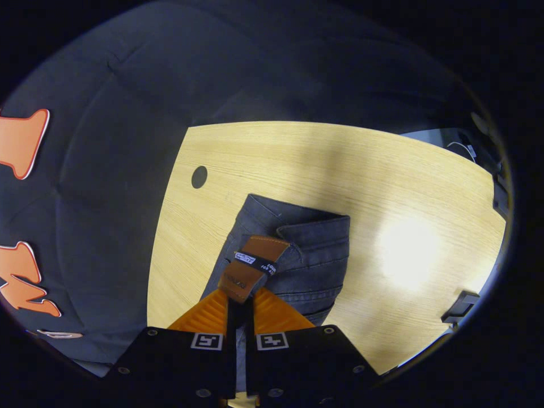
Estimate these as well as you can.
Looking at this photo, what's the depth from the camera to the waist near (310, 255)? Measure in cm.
20.9 centimetres

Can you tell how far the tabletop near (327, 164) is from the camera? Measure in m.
0.250 metres

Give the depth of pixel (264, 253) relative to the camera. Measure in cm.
13.1 centimetres

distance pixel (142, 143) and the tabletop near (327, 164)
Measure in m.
0.384 metres

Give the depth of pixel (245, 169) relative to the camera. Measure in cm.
31.7 centimetres

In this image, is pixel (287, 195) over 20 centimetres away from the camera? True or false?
True

